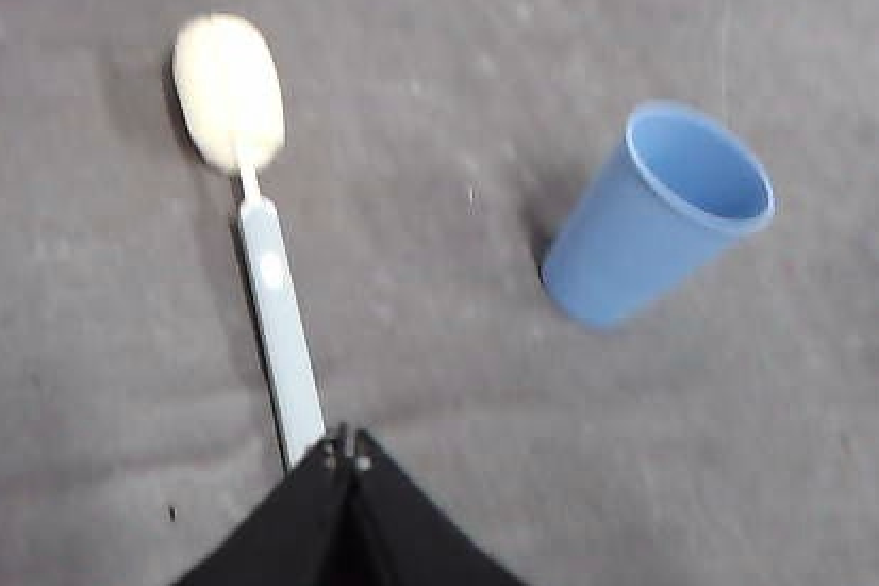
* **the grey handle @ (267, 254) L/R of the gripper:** Left
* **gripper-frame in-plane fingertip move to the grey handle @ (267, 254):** 37 mm left and 82 mm down
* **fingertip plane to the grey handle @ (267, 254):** 315 mm
